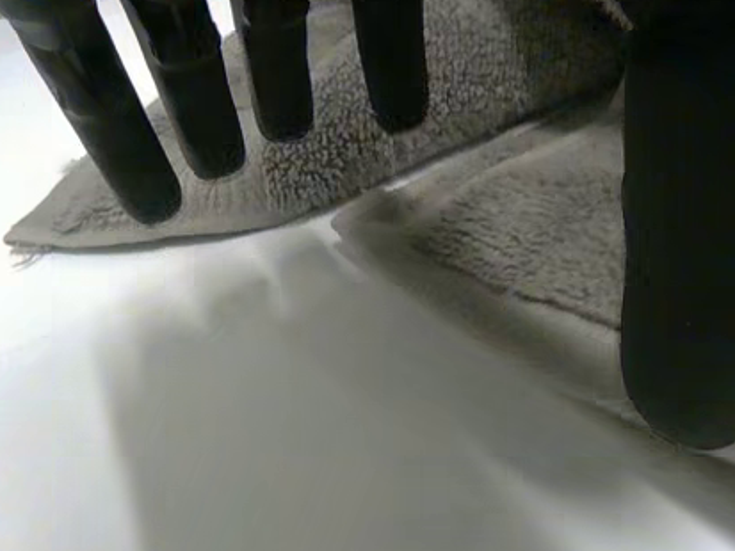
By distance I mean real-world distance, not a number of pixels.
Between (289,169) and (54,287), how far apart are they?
0.09 meters

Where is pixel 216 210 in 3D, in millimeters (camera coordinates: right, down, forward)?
(-49, -21, 231)

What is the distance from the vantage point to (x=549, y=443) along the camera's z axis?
0.446 ft

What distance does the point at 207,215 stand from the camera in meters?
0.23

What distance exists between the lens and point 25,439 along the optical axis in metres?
0.17

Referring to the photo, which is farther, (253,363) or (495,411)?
(253,363)

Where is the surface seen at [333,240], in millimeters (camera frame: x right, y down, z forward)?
(-10, -10, 208)

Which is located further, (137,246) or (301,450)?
(137,246)

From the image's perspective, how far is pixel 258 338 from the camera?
0.18 m

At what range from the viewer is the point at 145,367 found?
18.3cm

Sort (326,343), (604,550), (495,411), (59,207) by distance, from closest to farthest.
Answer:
(604,550), (495,411), (326,343), (59,207)

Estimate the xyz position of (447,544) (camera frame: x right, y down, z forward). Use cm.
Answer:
(1.5, 4.9, 12.3)

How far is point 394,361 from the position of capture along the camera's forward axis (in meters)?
0.16

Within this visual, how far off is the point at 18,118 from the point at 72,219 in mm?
169

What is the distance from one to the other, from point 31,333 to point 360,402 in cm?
11.2

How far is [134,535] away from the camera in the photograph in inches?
5.53

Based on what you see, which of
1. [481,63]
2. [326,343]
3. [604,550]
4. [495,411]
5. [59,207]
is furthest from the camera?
[59,207]

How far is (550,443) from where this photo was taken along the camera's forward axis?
136 millimetres

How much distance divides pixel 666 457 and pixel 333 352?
0.08 meters

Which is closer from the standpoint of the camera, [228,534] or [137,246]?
[228,534]

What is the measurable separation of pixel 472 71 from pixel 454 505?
14.6 centimetres

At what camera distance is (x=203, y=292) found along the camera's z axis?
0.669 ft

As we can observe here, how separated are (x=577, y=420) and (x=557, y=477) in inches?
0.57
